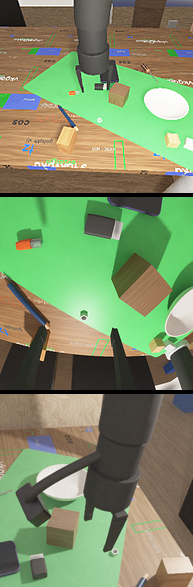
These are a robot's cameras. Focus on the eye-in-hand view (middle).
### Under 300 mm from my fingertips to the plug at (x=103, y=227)? (yes/no)
Yes.

### Test item: indicate whether the pen is located left or right of the gripper. Reply in plain English.
The answer is left.

### Determine the left-right offset of the nut from the fingertips. Reply in plain English.
It comes to 2 mm right.

